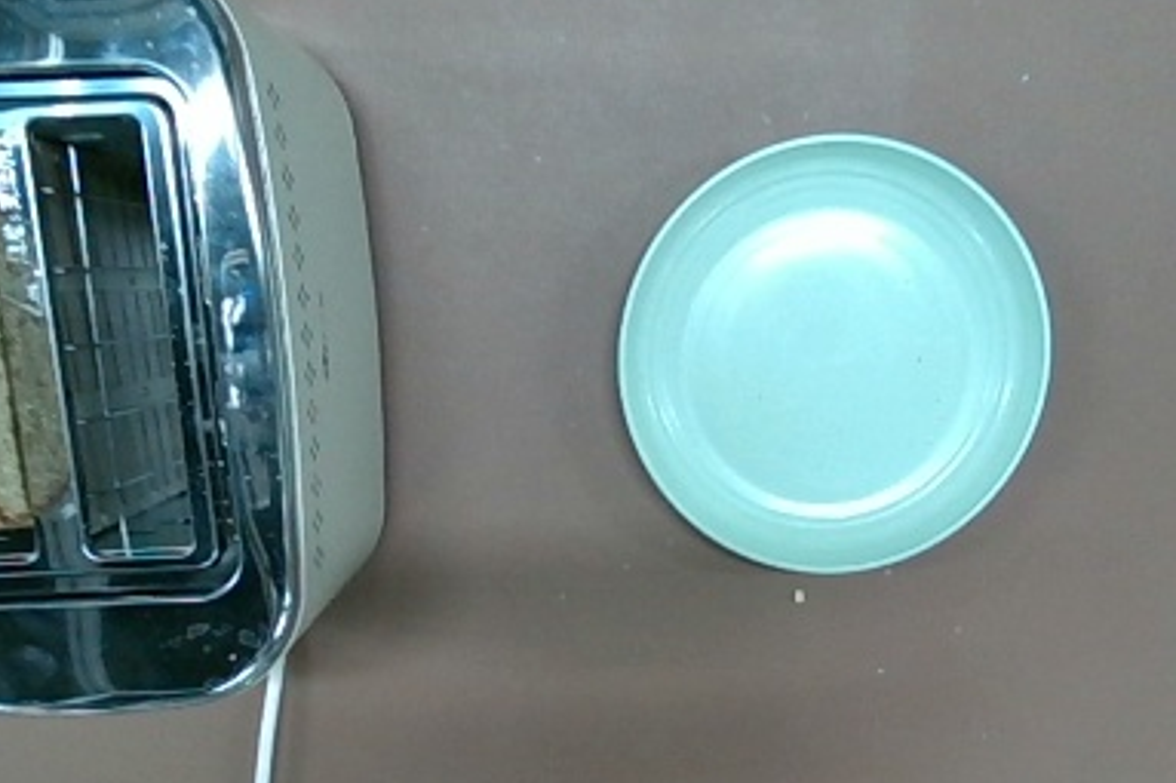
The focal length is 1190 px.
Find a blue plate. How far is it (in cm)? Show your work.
Location: (833, 342)
Edges: (833, 136), (833, 572)
Size in the image = 572 - 136 = 436 px
Actual size ~ 20.0 cm
Distance = focal length * actual size / size in the image = 1190 * 20.0 / 436 = 54.6 cm
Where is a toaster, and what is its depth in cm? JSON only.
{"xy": [164, 151], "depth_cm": 36.3}
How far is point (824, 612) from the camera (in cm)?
59.7
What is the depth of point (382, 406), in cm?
56.7
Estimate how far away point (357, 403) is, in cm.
49.5
